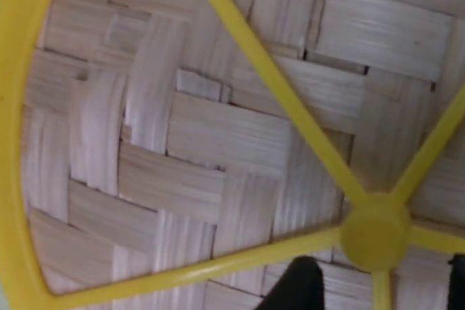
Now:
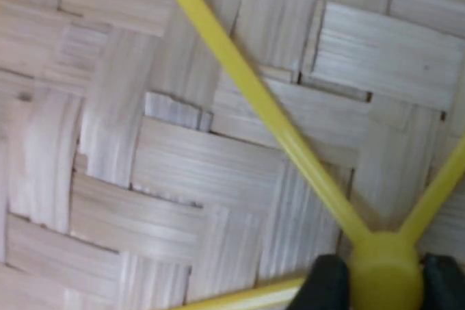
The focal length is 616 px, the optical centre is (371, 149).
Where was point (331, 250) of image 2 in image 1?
moved
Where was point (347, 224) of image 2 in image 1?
moved
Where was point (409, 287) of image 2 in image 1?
moved
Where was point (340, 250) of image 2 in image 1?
moved
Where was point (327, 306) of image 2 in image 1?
on the gripper
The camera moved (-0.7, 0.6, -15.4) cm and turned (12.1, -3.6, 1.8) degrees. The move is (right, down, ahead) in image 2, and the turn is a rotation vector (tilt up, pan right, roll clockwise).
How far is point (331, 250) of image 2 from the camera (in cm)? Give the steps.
Match in image 1: it moved, so can't triangulate
Depth ~ 12.7 cm
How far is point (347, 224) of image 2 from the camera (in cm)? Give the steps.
Match in image 1: it moved, so can't triangulate
Depth ~ 12.4 cm
